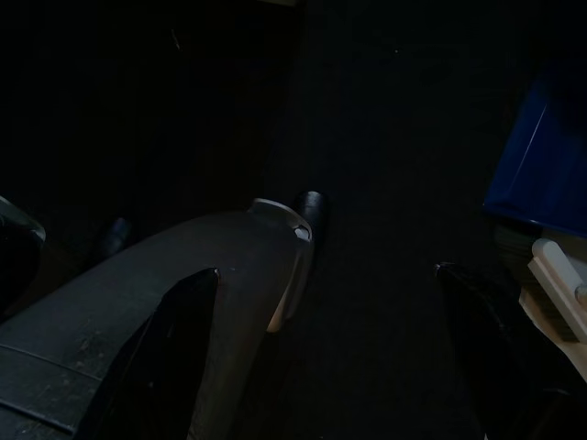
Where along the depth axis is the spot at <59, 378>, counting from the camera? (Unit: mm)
Approximately 92 mm.
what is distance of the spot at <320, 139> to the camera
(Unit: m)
Approximately 0.580 m.
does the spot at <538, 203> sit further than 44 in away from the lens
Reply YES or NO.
NO.
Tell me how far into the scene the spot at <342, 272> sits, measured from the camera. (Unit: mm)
Approximately 607 mm.
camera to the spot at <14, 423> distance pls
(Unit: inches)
Approximately 3.3 in.
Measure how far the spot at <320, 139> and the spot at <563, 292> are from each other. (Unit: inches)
Approximately 15.8 in.
